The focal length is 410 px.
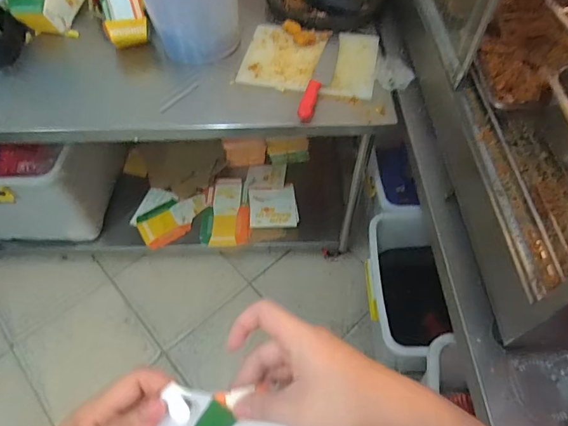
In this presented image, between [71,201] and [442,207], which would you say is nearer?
[442,207]

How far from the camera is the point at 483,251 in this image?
74.2cm

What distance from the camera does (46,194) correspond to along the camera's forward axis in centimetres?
127.6

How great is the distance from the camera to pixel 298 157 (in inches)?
65.25

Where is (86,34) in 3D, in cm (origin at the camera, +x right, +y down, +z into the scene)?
(-56.7, -51.3, 118.0)

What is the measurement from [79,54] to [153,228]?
0.595 metres

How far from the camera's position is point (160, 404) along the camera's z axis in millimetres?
311

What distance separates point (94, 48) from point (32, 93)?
0.713 feet

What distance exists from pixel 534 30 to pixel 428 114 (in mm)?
242

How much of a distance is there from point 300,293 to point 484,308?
1012 millimetres

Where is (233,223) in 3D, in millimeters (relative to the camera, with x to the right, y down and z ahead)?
(-184, 39, 1525)

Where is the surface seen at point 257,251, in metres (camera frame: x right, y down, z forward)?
(-0.099, 0.144, 1.546)

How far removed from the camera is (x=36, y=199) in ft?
4.212

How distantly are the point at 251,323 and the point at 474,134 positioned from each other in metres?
0.584

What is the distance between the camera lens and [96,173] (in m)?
1.421

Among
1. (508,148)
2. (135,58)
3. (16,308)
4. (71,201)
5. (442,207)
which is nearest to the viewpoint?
(508,148)

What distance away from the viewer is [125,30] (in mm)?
1038

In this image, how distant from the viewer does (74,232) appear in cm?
142.4

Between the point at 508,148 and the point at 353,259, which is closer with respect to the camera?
the point at 508,148

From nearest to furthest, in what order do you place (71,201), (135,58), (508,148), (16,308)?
(508,148), (135,58), (71,201), (16,308)

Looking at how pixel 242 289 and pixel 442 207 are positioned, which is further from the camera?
pixel 242 289

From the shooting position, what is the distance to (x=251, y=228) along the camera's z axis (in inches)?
58.82

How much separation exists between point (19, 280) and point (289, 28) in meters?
1.323
